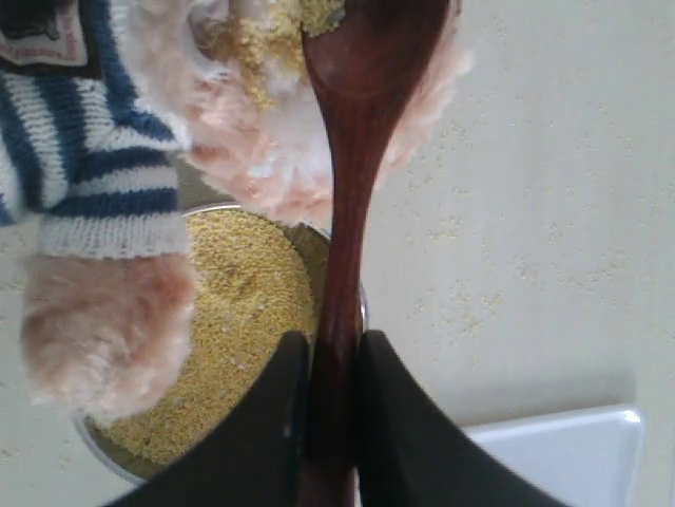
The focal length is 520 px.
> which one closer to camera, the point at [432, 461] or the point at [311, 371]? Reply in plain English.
The point at [432, 461] is closest.
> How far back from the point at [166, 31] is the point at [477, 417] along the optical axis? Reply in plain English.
The point at [477, 417] is farther by 26.2cm.
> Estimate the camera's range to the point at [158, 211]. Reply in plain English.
15.3cm, roughly.
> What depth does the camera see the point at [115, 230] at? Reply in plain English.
14.7cm or so.
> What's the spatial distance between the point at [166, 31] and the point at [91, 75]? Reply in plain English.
Estimated: 2.3cm.
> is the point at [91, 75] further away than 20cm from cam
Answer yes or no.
No
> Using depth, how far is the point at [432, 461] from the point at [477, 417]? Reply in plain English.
They're about 35.7cm apart.
